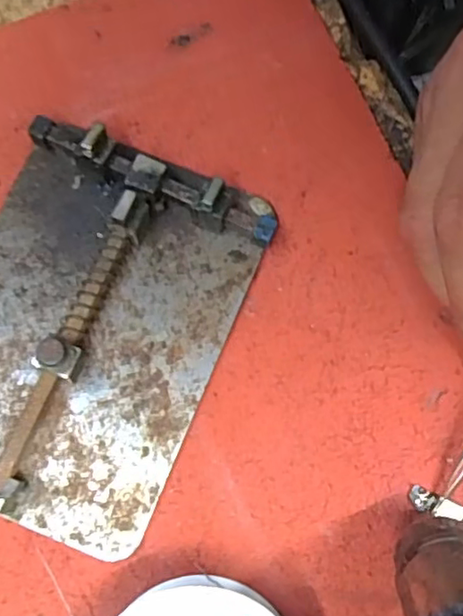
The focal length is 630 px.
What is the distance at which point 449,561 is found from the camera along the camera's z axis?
0.136 m

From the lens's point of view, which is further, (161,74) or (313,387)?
(161,74)

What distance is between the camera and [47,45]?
22.1cm

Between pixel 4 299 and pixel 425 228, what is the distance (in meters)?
0.122

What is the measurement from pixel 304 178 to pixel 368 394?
7.2cm

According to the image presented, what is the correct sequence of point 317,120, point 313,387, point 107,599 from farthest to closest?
point 317,120 → point 313,387 → point 107,599

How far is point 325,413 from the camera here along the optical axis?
186 millimetres

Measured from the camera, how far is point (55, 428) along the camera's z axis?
0.179 m

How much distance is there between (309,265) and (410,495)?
2.99 inches

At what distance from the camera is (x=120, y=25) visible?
8.83 inches

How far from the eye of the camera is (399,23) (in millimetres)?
764

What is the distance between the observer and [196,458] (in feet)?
0.593

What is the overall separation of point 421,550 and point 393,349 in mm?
66

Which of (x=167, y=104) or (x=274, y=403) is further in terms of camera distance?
(x=167, y=104)

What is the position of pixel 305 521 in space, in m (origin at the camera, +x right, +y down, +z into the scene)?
(0.021, 0.062, 0.176)

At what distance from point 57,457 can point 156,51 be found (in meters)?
0.137

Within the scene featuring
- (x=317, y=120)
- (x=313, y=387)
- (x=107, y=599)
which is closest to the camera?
(x=107, y=599)

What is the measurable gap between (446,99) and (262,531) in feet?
0.421

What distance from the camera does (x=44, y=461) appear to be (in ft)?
0.577

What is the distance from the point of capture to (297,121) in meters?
0.215

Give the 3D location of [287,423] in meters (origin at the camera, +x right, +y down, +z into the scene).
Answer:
(0.017, 0.035, 0.185)

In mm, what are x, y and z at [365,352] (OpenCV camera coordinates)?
(41, 14, 192)
